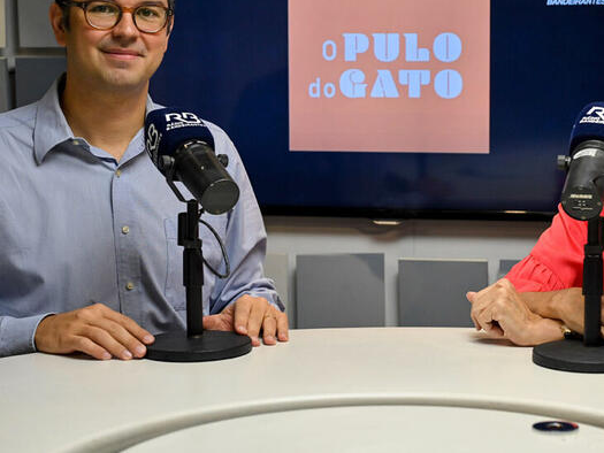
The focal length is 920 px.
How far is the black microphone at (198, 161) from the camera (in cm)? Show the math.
Edges: (156, 108), (223, 214)
Physical size parallel to the image plane ≈ 21.9 cm
Size in pixels = sqrt((223 - 156)^2 + (214 - 108)^2) = 125 px
Depth = focal length * physical size / size in pixels = 920 * 21.9 / 125 = 161.2 cm
